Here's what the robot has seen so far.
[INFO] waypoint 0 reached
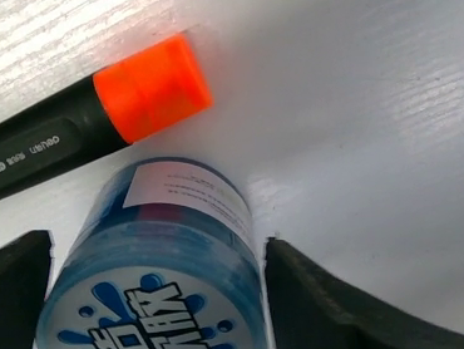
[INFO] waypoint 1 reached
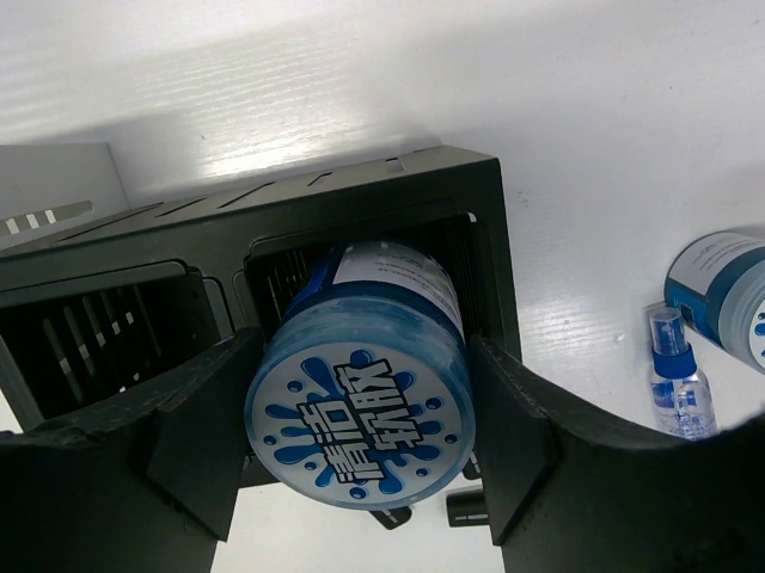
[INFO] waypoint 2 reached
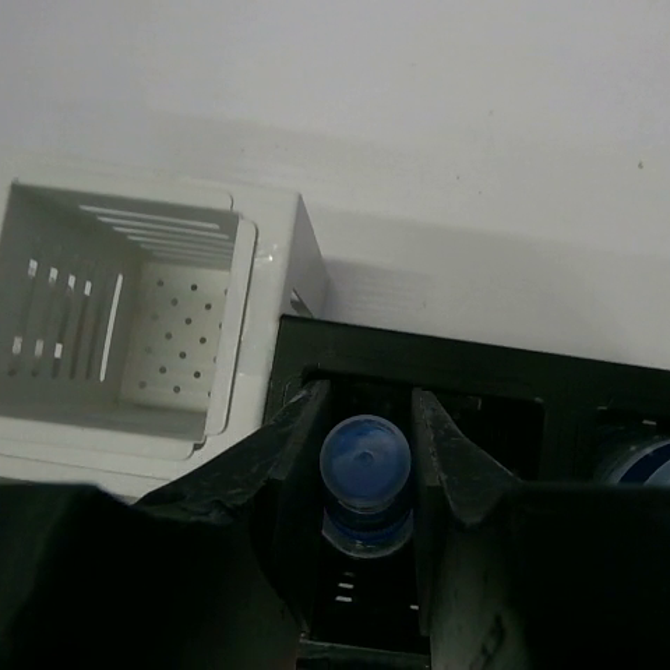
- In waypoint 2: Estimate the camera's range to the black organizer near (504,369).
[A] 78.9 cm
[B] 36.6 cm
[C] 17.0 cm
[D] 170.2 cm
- C
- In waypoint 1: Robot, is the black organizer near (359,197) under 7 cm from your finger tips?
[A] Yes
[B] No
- A
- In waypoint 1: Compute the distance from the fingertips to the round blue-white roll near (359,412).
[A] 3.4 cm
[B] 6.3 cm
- A
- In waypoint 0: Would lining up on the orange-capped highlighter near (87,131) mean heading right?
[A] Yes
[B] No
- B
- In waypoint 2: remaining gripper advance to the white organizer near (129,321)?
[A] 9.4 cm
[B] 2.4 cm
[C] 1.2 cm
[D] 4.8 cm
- A
